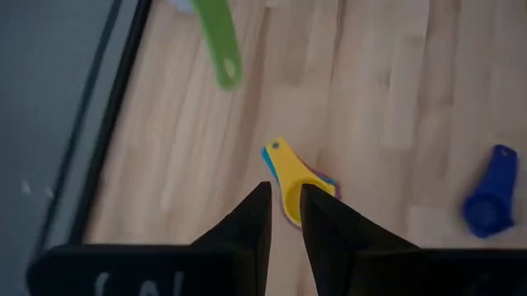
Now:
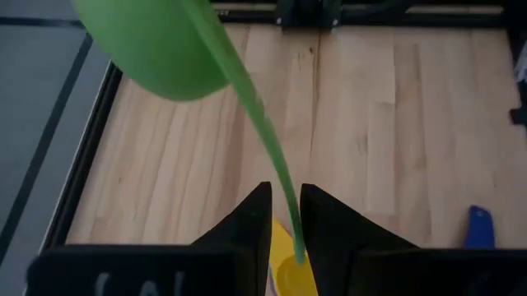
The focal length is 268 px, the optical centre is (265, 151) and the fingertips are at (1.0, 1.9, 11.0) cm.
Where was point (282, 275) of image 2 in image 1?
[291, 195]
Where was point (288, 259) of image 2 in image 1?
[300, 181]
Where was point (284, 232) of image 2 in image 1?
[296, 159]
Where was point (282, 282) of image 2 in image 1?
[291, 202]
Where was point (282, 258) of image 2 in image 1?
[292, 179]
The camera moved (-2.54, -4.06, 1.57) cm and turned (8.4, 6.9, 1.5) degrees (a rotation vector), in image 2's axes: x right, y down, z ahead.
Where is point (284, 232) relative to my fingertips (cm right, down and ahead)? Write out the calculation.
In image 1: (296, 159)
Lens distortion: small
Corrected for the turn = (296, 159) rotated by (-8.4, -6.9, -1.5) degrees = (264, 198)
Parallax in y = 198 − 232 = -34 px
Pixels from centre = 198 − 151 = 47 px
Depth = (focal length × move down − pixels from centre × move ahead) / parallax = (268 × (-4.06) − 47 × 1.57) / (-34) = (-1088.08 − 73.79) / (-34) = -1161.87 / (-34) = 34.2 cm
Right of the camera = (x − centre x) × depth / focal length = (284 − 265) × 34.2 / 268 = 2.4 cm
Down from the camera = (y − centre y) × depth / focal length = (232 − 151) × 34.2 / 268 = 10.3 cm
Offset = (right, down, depth) − fingertips = (2.4, 10.3, 34.2) − (1.0, 1.9, 11.0) = (1.4, 8.4, 23.2) cm
Between the fingers? no
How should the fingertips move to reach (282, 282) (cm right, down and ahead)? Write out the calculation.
In image 1: (291, 202)
Lens distortion: small
Corrected for the turn = (291, 202) rotated by (-8.4, -6.9, -1.5) degrees = (261, 244)
Parallax in y = 244 − 282 = -38 px
Pixels from centre = 244 − 151 = 93 px
Depth = (focal length × move down − pixels from centre × move ahead) / parallax = (268 × (-4.06) − 93 × 1.57) / (-38) = (-1088.08 − 146.01) / (-38) = -1234.09 / (-38) = 32.5 cm
Right of the camera ≈ 2.1 cm
Down from the camera ≈ 16.2 cm
Offset = (right, down, depth) − fingertips = (2.1, 16.2, 32.5) − (1.0, 1.9, 11.0) = (1.1, 14.3, 21.5) cm
Between the fingers? no
